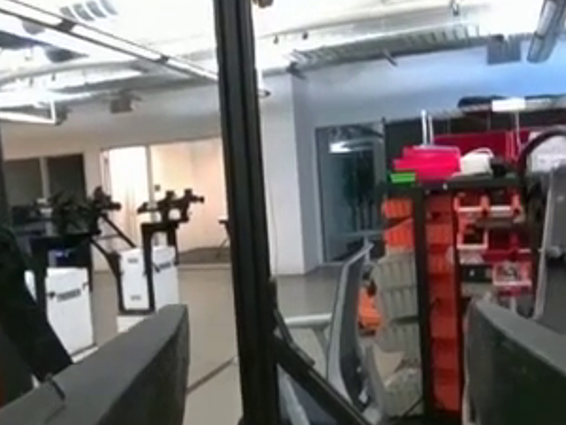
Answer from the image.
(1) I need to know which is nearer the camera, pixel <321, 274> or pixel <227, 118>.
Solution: pixel <227, 118>
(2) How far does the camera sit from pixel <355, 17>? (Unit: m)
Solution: 4.63 m
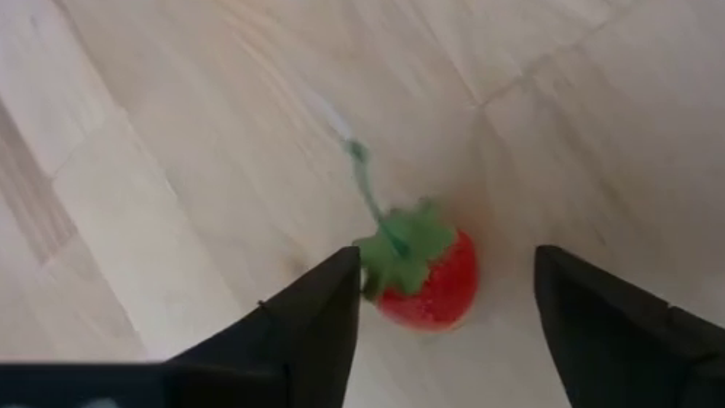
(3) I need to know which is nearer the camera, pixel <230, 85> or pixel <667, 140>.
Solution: pixel <667, 140>
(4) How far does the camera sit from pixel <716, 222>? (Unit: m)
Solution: 0.09 m
